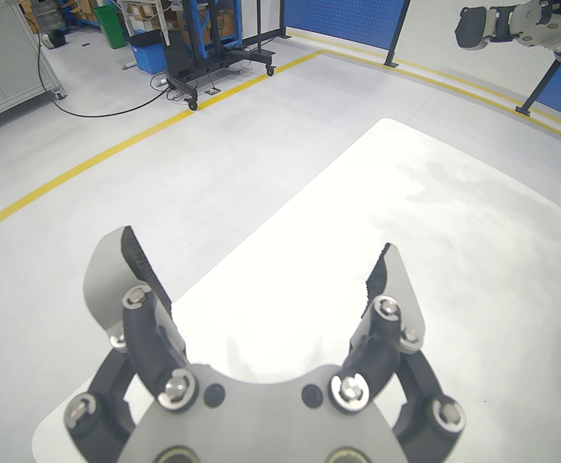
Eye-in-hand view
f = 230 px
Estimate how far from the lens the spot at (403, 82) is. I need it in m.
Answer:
Somewhere near 2.40 m.
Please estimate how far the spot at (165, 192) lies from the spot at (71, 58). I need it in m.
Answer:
That's roughly 3.23 m.
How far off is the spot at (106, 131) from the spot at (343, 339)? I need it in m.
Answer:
Roughly 2.16 m in a straight line.
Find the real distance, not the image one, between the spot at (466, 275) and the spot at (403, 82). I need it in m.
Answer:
Roughly 2.75 m.
